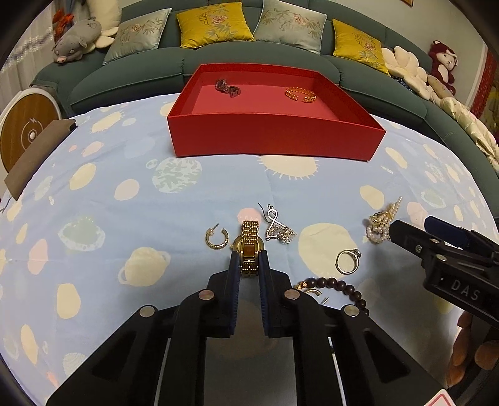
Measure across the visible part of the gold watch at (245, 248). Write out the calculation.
Actual size ~ 2.3 cm
Edge pixels: (231, 248), (264, 248)
Size in the image = 264 - 231 = 33 px
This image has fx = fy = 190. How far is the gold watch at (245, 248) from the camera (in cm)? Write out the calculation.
Distance = focal length * actual size / size in the image = 190 * 2.3 / 33 = 13.2 cm
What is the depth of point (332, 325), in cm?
6.2
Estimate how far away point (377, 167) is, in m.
0.211
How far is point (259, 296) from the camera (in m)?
0.120
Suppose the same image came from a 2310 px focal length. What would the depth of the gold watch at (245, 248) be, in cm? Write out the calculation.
Distance = focal length * actual size / size in the image = 2310 * 2.3 / 33 = 161.0 cm
